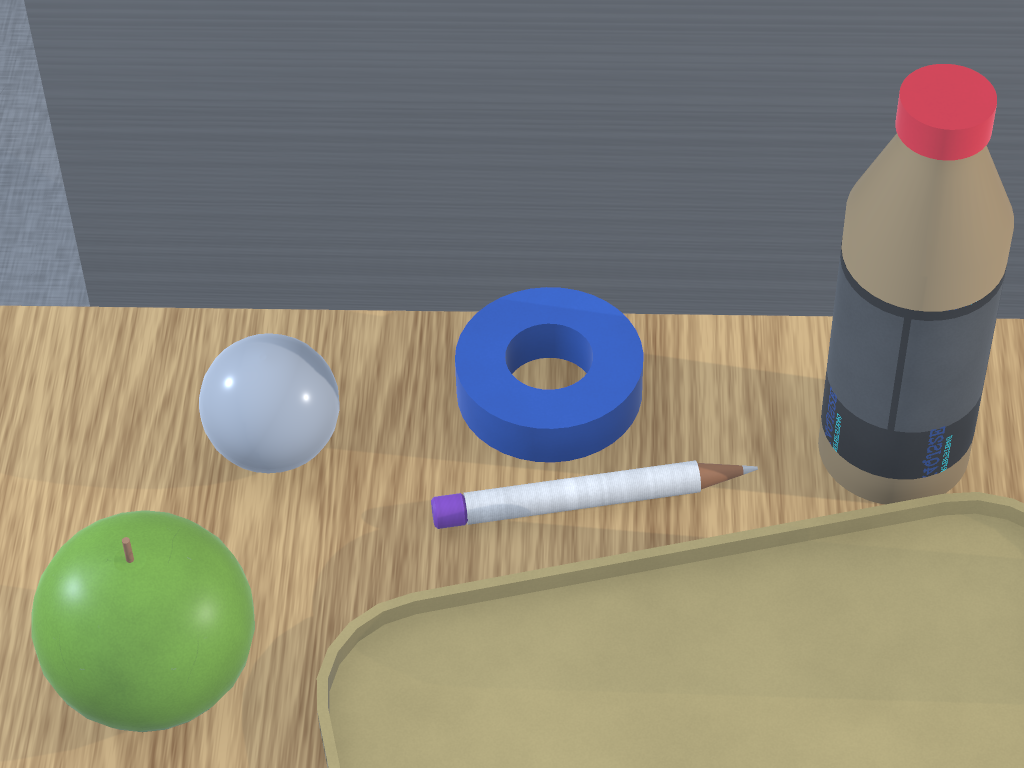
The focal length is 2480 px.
viewer distance to the point at [506, 334] (cm):
91.0
distance from camera to the point at [363, 686] (cm):
83.0
the bottle @ [917, 295] z distance from camera (cm):
79.7
